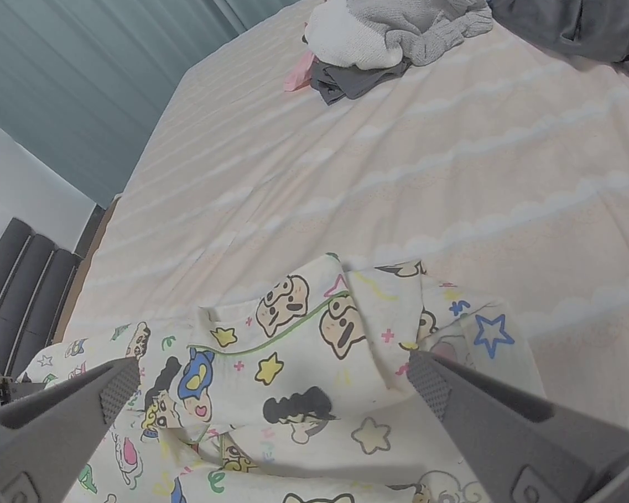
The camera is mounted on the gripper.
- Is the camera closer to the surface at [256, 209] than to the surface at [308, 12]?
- Yes.
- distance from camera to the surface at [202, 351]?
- Roughly 8.0 inches.
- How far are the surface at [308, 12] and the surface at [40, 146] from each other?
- Roughly 74.5 inches.
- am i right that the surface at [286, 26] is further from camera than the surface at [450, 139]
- Yes.
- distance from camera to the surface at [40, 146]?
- Roughly 50.2 inches.
